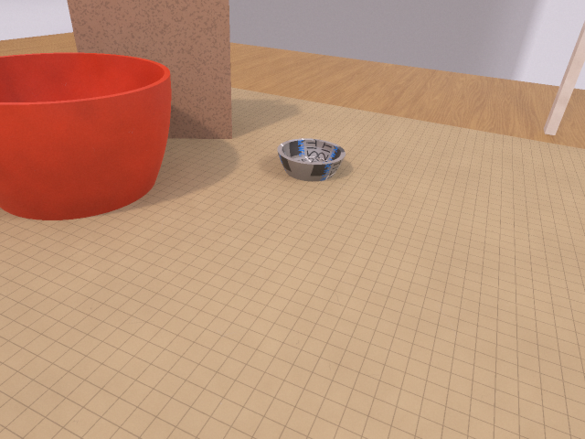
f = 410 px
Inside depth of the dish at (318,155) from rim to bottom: 1.3 centimetres
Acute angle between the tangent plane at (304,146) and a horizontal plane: 70°
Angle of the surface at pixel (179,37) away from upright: 0°
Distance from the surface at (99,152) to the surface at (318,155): 17.8 centimetres
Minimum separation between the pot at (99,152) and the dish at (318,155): 8.3 centimetres
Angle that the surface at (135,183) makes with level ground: 70°
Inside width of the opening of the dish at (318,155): 4.7 centimetres
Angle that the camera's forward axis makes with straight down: 59°
